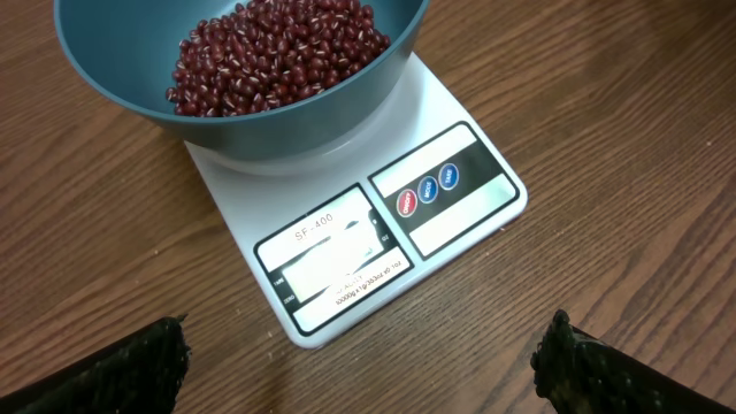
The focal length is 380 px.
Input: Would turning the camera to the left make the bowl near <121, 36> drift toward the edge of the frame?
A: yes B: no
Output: B
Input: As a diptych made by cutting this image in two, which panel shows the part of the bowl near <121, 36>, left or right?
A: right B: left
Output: B
